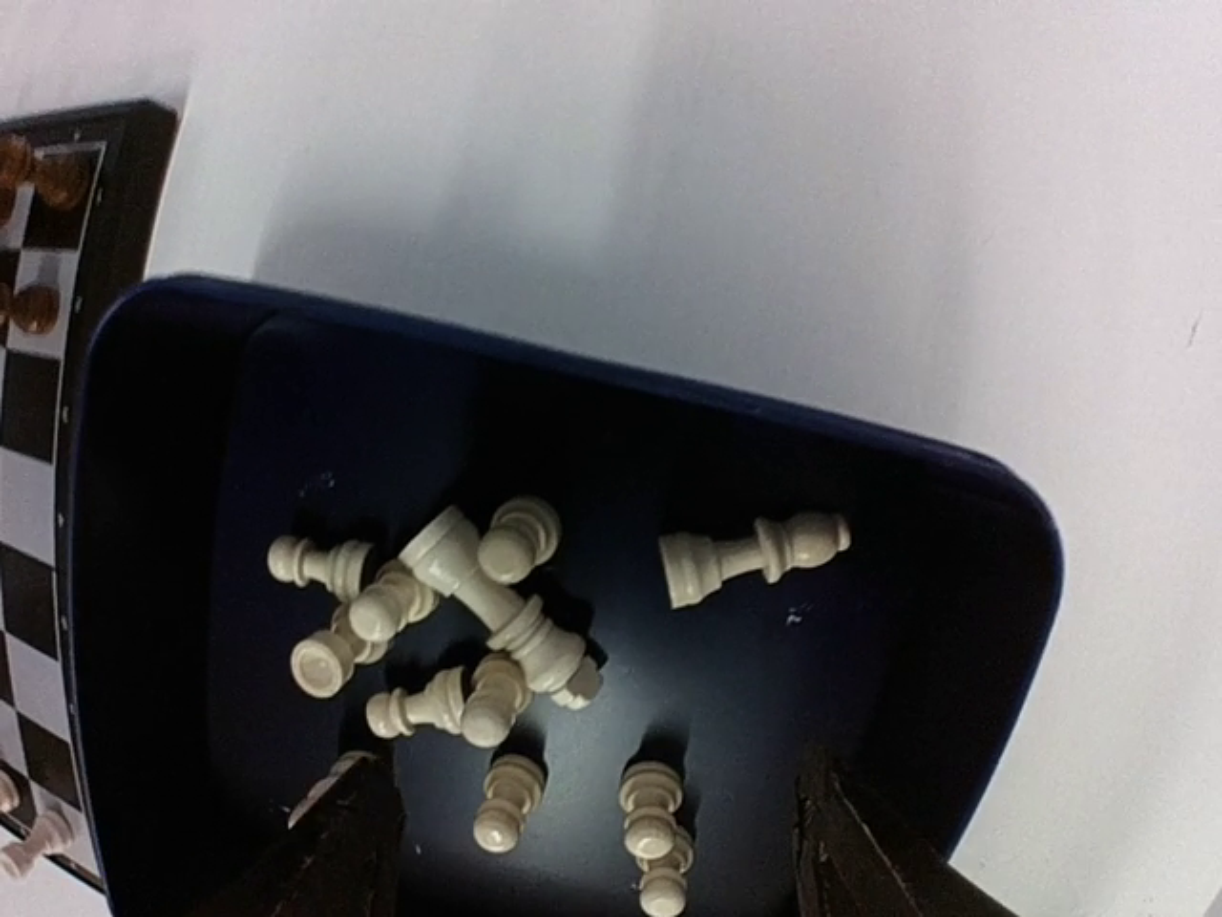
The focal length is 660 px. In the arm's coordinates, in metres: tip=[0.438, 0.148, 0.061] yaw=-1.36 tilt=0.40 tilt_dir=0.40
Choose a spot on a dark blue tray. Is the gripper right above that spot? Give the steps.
Dark blue tray: at (571, 363)
Going straight down, the gripper lands at: (613, 658)
Offset right in the picture ≈ -0.002 m
Offset up in the picture ≈ 0.066 m
Picture right, in the arm's axes = (cos(yaw), sin(yaw)) = (cos(-1.36), sin(-1.36)) = (0.209, -0.978)
Picture up, in the arm's axes = (-sin(yaw), cos(yaw)) = (0.978, 0.209)
Move = offset right × picture right + offset up × picture up = -0.002 × (0.209, -0.978) + 0.066 × (0.978, 0.209) = (0.064, 0.016) m
Target = tip + move = (0.438, 0.148) + (0.064, 0.016) = (0.502, 0.164) m
Distance to move = √(0.064² + 0.016²) = 0.066 m
Lined up (within 0.02 m)? 0.066 ≥ 0.02, so no
